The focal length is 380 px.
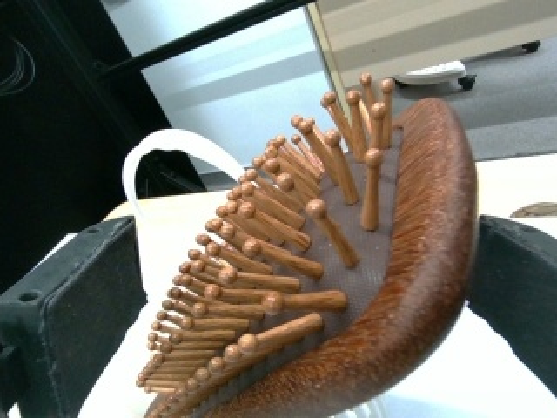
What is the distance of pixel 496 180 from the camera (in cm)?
31.2

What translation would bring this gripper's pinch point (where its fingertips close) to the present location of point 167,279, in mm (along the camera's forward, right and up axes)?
(238, -110, -59)

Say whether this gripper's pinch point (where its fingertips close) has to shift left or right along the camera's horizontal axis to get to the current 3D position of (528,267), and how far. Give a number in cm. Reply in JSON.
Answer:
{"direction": "right", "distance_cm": 4.5}

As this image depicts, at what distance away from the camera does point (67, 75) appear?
1.28 meters

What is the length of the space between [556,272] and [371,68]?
4.332 feet

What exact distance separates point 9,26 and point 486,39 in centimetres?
147.1

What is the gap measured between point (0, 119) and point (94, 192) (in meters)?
0.38

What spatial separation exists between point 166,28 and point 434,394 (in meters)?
1.49

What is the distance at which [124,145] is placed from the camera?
4.603 ft

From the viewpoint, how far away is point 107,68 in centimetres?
127.2

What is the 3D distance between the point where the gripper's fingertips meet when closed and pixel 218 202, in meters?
0.35

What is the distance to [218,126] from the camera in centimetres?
161.1

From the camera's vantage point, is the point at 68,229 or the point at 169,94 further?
the point at 169,94

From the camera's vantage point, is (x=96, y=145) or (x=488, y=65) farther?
(x=488, y=65)

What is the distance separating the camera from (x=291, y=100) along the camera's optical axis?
1412 mm

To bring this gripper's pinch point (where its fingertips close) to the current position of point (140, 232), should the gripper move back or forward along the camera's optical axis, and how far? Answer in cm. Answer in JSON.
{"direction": "forward", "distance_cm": 34.2}

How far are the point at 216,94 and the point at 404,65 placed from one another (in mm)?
712

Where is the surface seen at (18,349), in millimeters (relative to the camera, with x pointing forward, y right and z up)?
(61, -43, -23)

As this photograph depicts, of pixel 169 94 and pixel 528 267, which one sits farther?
pixel 169 94

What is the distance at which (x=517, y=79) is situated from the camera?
1521mm

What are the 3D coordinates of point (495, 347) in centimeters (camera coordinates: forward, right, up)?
(19.3, 11.0, -7.0)

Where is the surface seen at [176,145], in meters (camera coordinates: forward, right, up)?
(0.154, -0.042, 0.026)

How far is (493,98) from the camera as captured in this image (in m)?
1.49

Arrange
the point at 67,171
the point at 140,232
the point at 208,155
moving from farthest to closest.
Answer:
the point at 67,171 > the point at 140,232 > the point at 208,155

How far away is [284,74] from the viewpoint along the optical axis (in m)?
1.35

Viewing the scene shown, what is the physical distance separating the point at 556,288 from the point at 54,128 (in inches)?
59.69

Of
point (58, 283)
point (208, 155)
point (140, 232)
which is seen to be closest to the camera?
point (58, 283)
